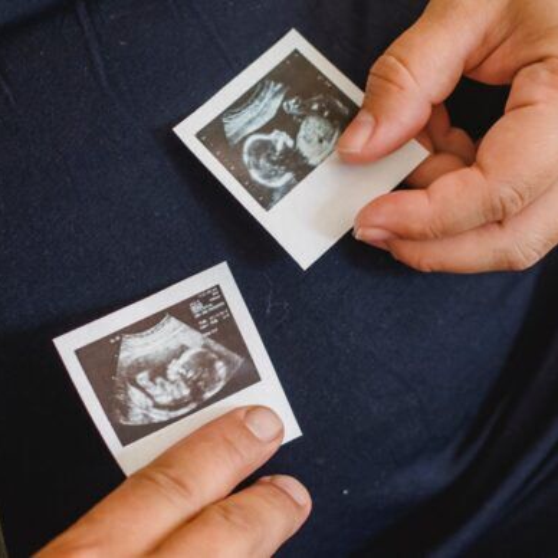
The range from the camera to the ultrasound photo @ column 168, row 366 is 30.8 centimeters.
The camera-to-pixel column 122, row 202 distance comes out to 30.5 centimeters.
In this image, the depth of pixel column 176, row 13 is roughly 31.9 centimeters.
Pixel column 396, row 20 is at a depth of 32.3 centimeters.
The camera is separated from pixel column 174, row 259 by 30.5 centimeters.
